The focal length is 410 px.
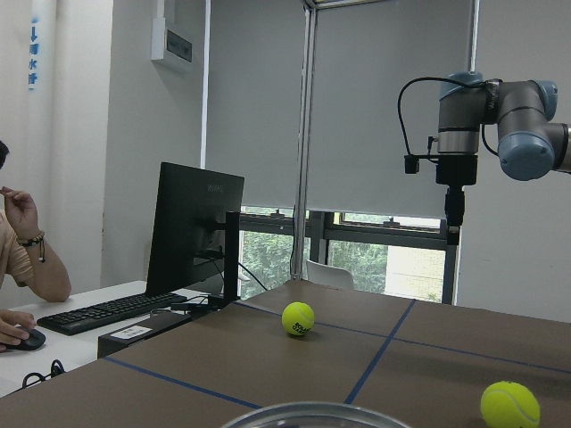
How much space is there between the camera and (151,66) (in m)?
2.349

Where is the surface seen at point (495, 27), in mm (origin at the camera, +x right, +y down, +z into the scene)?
(1095, -984, 2151)

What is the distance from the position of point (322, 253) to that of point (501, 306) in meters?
1.134

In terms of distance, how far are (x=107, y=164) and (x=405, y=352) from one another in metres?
1.826

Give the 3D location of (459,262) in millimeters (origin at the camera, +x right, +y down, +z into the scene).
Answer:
(931, 252, 2223)

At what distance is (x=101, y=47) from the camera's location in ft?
6.868

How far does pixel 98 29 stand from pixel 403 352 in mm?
2127

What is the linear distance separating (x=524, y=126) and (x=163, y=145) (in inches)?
85.03

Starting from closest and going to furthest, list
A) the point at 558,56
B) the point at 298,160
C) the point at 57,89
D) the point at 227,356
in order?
the point at 227,356 → the point at 298,160 → the point at 558,56 → the point at 57,89

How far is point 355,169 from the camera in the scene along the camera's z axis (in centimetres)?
251.9

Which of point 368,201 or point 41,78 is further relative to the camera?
point 368,201

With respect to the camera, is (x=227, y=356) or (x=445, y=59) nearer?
(x=227, y=356)

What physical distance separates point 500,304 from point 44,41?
106.02 inches

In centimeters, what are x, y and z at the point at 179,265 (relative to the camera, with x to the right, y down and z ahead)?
(-26.7, 12.5, 104.5)

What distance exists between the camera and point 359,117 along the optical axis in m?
2.493

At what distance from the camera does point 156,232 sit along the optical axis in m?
0.932

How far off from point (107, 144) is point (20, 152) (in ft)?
1.532

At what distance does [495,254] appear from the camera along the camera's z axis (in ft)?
7.035

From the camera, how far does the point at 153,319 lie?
39.55 inches

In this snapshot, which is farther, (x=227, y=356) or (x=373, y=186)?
(x=373, y=186)

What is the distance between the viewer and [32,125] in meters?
2.132

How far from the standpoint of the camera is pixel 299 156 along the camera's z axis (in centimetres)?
136.1

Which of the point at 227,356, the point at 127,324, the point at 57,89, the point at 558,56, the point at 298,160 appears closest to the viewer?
the point at 227,356
